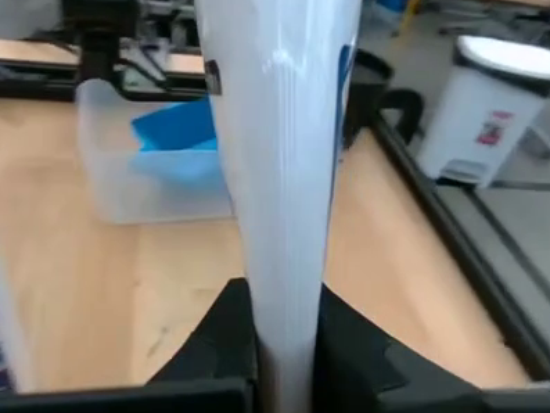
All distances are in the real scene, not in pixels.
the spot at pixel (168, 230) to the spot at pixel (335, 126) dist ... 35 cm.
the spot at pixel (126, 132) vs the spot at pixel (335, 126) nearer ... The spot at pixel (335, 126).
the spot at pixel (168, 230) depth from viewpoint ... 41 cm.
